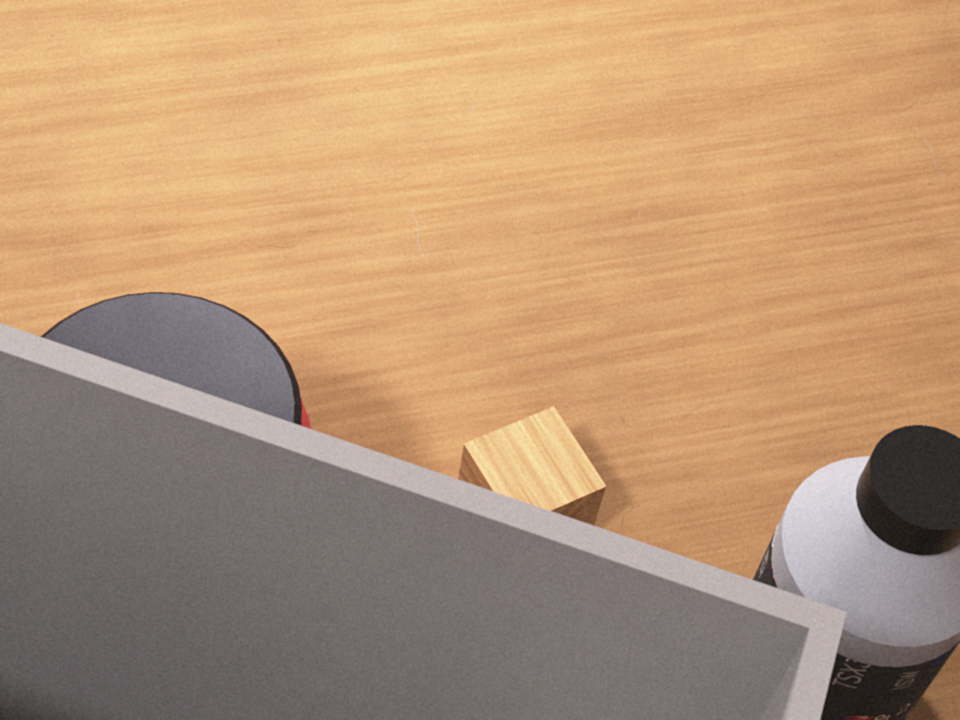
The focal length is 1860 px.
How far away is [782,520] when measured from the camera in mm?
491

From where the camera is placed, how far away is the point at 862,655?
18.84 inches

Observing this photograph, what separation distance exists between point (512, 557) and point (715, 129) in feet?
1.232

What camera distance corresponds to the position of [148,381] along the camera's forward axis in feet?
1.093

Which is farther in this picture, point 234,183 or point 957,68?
point 957,68

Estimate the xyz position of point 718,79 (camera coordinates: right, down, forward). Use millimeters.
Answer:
(89, -105, 693)

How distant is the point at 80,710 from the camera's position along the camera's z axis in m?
0.462

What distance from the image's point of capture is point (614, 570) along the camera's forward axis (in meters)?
0.324

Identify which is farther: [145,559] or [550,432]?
[550,432]

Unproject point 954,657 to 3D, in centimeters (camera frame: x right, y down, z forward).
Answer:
(14.4, 9.0, 56.6)

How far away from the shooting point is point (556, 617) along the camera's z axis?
1.130ft

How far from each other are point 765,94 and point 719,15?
0.138 ft

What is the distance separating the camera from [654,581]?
32.3 centimetres

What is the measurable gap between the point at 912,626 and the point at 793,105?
0.896ft

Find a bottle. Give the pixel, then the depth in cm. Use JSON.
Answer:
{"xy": [879, 567], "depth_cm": 46.5}

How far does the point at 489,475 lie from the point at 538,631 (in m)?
0.200

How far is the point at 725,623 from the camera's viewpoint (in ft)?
1.070

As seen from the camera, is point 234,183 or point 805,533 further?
point 234,183
